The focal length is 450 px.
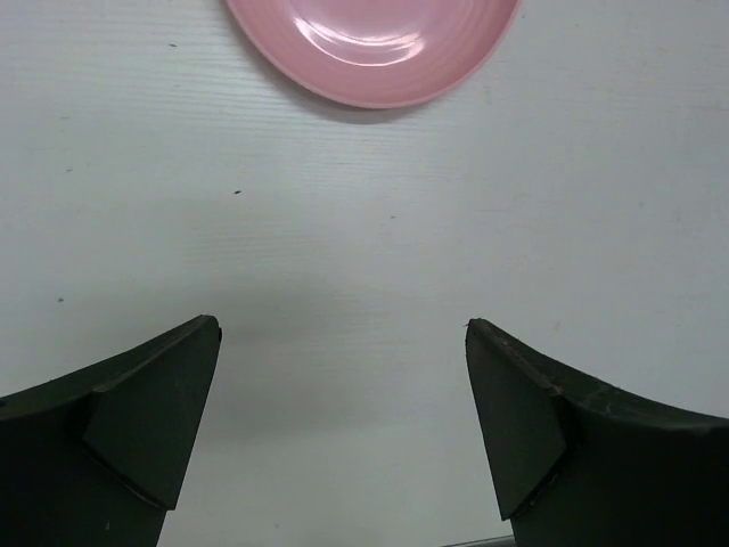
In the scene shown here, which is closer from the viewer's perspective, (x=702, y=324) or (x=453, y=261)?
(x=453, y=261)

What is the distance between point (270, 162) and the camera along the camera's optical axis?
0.983 ft

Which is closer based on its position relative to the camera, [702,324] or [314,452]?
[314,452]

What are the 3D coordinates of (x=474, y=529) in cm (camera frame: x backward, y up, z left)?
(-40.2, -22.8, -10.8)

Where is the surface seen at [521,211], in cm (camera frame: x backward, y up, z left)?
(-34.4, 5.1, -12.7)

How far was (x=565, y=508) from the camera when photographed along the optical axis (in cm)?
7.8

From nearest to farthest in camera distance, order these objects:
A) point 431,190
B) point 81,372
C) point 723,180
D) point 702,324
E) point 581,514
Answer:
point 581,514 < point 81,372 < point 431,190 < point 723,180 < point 702,324

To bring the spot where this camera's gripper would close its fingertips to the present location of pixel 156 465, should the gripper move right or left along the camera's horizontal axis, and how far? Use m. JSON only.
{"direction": "left", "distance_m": 0.042}

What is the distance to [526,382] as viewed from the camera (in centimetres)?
9.5

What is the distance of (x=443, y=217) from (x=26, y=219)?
278 millimetres

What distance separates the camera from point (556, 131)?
0.34 m

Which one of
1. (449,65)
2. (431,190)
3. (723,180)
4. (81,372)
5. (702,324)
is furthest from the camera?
(702,324)

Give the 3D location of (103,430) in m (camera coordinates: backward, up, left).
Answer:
(-0.085, -0.029, 0.048)

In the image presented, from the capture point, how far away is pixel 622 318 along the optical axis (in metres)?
0.39

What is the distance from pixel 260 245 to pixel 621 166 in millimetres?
289

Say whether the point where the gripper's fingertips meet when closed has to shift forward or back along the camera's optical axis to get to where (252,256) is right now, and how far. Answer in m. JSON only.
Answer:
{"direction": "forward", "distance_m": 0.161}

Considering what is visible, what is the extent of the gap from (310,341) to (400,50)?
21.2 cm

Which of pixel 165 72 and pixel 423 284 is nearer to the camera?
pixel 165 72

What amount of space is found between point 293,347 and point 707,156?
1.223 ft

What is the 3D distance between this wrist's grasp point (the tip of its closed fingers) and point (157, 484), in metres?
0.07

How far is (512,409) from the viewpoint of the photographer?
0.343ft

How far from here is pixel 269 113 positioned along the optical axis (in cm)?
29.3

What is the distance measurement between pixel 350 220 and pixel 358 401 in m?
0.14

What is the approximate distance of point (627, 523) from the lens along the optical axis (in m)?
0.06

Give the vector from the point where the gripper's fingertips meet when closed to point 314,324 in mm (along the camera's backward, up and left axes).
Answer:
(-181, -17, 25)

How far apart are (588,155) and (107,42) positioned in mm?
343

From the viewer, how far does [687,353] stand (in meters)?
0.41
